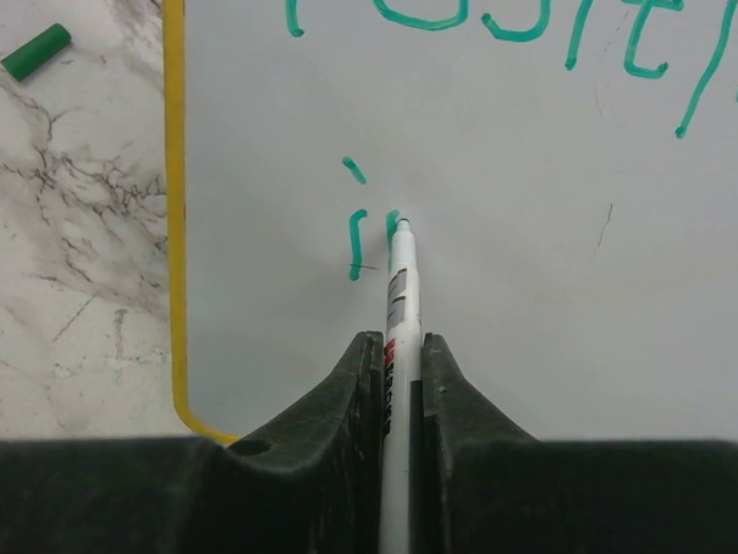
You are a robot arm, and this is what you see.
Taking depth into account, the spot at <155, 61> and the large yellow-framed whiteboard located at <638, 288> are 31.0 centimetres apart.
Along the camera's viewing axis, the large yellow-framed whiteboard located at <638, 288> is 20.6 centimetres out.
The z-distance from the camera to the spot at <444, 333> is 22.0 centimetres.
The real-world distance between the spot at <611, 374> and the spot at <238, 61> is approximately 19.9 centimetres.
